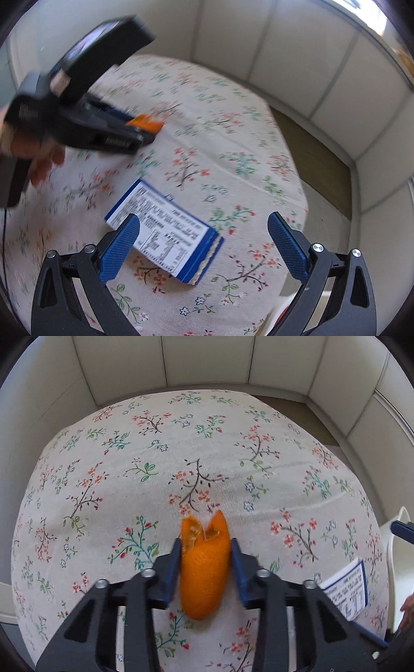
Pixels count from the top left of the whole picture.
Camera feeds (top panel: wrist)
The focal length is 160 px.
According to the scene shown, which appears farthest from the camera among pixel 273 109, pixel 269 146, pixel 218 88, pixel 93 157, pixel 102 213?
pixel 273 109

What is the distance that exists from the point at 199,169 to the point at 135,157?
0.270 feet

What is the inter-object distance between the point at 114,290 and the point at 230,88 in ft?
1.25

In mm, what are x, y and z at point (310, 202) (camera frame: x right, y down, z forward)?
(409, 121, 507)

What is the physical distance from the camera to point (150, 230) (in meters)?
0.13

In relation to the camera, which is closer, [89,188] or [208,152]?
[89,188]

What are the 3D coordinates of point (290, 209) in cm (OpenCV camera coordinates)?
(11.4, 5.1, 18.4)

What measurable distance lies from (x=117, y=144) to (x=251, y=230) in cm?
15.7

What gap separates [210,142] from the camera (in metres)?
0.22

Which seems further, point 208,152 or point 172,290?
point 208,152

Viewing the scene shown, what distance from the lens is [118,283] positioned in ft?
0.35

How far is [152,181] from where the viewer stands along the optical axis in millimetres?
172

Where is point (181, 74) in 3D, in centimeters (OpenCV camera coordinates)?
(-5.0, -20.9, 30.0)

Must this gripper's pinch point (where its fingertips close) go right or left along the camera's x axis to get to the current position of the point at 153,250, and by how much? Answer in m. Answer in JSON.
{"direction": "left", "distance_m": 0.044}

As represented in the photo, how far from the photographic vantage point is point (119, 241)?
0.07m

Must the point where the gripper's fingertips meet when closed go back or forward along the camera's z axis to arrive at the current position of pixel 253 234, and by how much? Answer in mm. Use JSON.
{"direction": "forward", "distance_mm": 28}

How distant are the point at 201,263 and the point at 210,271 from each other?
0.055 ft

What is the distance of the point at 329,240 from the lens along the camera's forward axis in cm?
42.7

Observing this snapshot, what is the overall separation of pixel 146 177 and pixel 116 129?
75 mm

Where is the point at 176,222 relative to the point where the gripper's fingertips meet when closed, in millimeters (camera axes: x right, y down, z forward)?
(-25, 9, 5)

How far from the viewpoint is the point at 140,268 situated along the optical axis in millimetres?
119

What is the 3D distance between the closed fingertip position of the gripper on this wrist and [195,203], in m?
0.04

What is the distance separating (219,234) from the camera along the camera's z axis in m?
0.14

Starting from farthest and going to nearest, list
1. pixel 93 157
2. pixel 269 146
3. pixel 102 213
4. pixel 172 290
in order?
1. pixel 269 146
2. pixel 93 157
3. pixel 102 213
4. pixel 172 290

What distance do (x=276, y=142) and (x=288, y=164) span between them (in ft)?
0.15

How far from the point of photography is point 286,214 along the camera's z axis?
0.588 ft

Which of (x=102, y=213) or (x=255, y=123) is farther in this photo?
(x=255, y=123)
